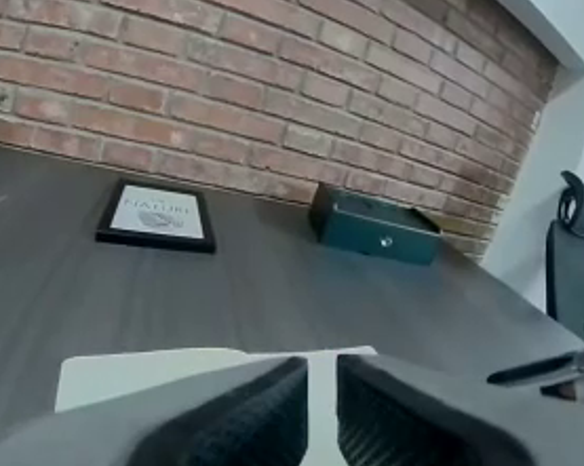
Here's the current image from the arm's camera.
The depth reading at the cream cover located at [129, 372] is 21 cm.
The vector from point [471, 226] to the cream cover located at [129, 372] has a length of 105 cm.
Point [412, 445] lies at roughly 7 cm from the camera.
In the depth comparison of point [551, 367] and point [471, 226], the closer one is point [551, 367].
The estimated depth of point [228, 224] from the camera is 53 cm.
